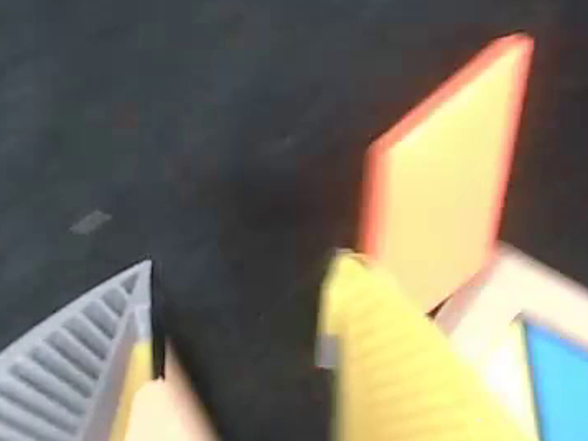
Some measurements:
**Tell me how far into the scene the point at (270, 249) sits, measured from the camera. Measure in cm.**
15.4 cm.

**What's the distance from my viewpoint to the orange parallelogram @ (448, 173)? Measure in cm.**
14.8 cm.

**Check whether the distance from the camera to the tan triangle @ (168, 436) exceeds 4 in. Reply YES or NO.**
YES.

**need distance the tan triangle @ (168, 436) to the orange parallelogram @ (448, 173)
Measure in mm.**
80 mm.

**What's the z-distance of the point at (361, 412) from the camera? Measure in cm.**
9.6 cm.

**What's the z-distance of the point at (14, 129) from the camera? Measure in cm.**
13.5 cm.

